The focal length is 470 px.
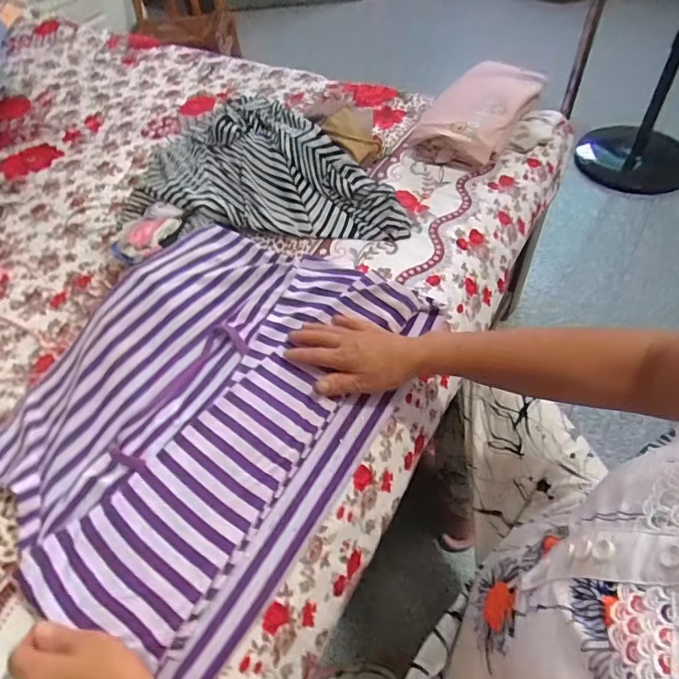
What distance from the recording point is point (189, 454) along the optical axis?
1.570 feet

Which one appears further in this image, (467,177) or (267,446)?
(467,177)

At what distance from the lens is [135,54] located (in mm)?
1112

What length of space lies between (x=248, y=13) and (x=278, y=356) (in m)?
2.404

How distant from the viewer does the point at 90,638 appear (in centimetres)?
36.3

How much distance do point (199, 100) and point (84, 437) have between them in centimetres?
74.7

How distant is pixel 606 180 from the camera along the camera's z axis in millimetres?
1409

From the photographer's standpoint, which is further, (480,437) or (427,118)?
(427,118)

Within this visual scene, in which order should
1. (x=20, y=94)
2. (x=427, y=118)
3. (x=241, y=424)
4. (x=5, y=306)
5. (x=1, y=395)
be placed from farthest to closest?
1. (x=20, y=94)
2. (x=427, y=118)
3. (x=5, y=306)
4. (x=1, y=395)
5. (x=241, y=424)

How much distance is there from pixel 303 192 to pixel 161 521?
477 mm

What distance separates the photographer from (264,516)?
0.434 m

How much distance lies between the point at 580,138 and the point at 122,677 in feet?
5.478

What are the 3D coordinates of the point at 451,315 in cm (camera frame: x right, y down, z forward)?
(13.7, -2.9, 57.3)

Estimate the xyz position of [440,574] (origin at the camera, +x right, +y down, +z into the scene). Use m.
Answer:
(0.184, 0.428, 0.849)

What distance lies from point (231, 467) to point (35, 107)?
0.998 m

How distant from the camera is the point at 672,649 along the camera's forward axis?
20.1cm

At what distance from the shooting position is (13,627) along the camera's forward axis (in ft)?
1.328

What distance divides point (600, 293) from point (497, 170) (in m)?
0.637

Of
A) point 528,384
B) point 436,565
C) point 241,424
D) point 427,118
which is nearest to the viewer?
point 528,384

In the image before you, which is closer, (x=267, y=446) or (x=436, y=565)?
(x=267, y=446)

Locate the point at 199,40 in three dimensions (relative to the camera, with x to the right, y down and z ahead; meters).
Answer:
(-0.510, -1.092, 1.702)

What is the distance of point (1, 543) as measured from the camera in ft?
1.474

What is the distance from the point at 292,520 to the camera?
1.413ft
